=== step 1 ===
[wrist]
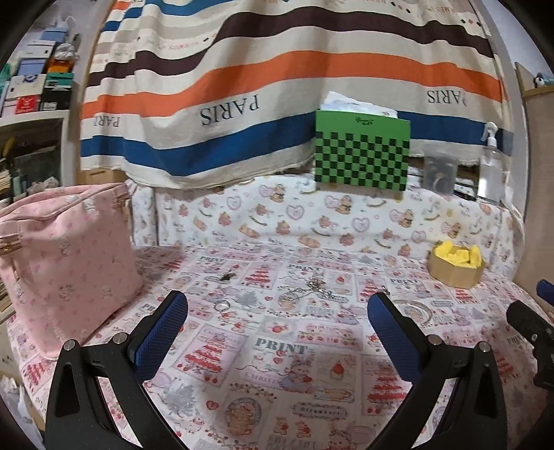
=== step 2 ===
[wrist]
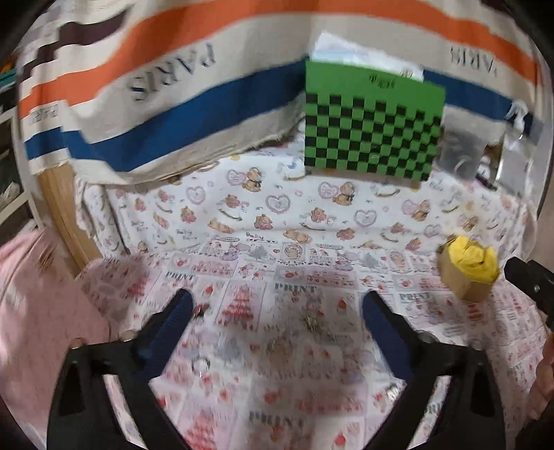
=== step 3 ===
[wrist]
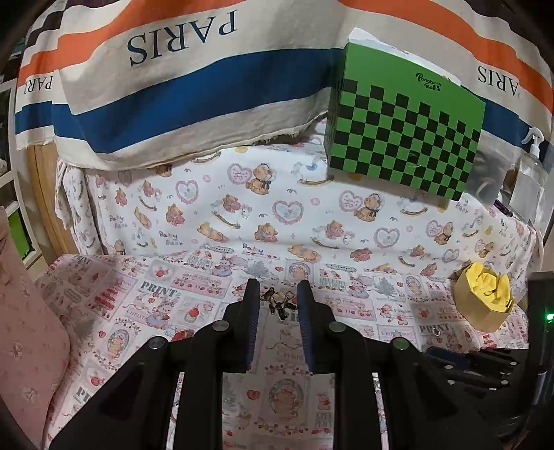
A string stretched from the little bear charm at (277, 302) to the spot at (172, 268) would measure 0.14m.
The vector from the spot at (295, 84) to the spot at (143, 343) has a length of 0.32m.
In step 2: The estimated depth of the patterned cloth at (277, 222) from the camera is 0.32m.
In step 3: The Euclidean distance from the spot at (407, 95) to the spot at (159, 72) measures 0.25m.
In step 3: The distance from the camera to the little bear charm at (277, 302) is 0.22m.
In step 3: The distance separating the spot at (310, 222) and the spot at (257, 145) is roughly 0.11m.
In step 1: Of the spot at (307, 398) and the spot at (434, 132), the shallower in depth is the spot at (307, 398).
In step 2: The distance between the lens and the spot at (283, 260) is 0.31m.
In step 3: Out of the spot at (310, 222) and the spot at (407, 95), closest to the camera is the spot at (407, 95).
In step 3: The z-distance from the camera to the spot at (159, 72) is 0.15m.
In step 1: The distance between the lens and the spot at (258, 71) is 0.33m.
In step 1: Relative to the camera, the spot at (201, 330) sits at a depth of 0.21m.
